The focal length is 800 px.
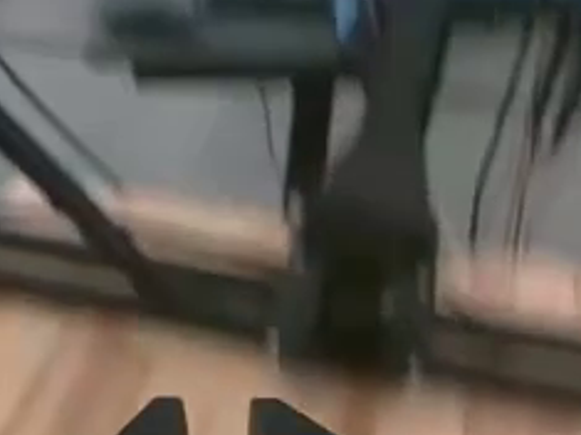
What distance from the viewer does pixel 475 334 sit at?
0.667m

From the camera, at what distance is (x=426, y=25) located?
1.877ft

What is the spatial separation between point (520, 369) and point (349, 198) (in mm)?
198

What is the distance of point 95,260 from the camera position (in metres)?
0.692

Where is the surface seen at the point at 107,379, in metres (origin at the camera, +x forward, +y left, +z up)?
(0.601, 0.141, -0.125)

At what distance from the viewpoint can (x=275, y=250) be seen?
2.443 feet

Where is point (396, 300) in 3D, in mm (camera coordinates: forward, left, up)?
(625, -77, -63)

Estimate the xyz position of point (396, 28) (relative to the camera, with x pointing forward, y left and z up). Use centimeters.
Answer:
(57.1, -6.7, 12.5)

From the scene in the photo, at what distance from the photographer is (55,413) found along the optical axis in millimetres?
567

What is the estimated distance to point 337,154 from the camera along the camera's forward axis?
583mm

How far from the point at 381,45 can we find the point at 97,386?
0.319 m

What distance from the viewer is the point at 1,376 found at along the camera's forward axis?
1.937 ft

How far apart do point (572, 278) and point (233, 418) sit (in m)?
0.338

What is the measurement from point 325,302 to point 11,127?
27.4cm

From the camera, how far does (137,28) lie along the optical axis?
3.205 ft

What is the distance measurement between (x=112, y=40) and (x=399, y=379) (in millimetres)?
557

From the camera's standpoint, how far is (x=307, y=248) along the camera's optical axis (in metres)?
0.616
